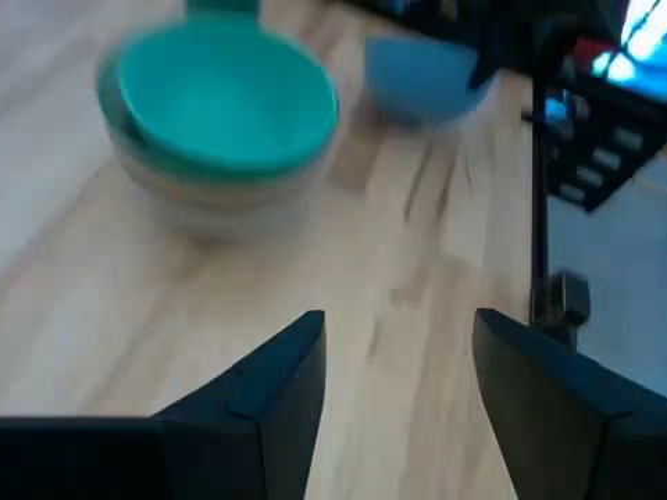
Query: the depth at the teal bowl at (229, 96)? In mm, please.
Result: 353
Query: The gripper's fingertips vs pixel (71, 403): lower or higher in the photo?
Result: higher
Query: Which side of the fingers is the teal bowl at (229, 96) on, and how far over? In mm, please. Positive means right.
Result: -104
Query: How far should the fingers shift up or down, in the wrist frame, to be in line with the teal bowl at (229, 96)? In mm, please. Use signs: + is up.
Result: 52
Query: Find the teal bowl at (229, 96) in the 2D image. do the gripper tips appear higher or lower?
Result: lower
